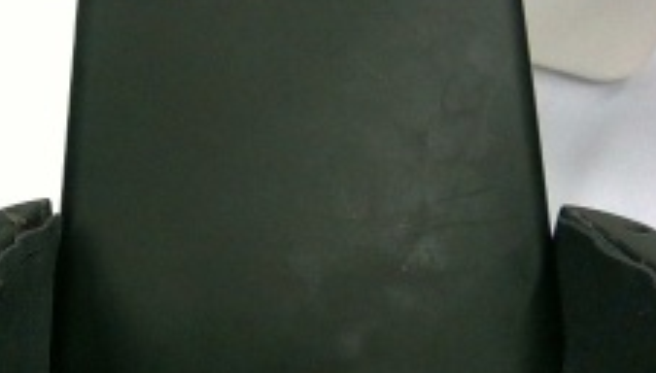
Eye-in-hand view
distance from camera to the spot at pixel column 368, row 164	9.3 cm
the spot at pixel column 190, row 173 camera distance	9.2 cm
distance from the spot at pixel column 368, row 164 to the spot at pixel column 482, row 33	2.8 cm
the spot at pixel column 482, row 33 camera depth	10.3 cm
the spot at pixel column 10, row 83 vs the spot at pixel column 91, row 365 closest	the spot at pixel column 91, row 365
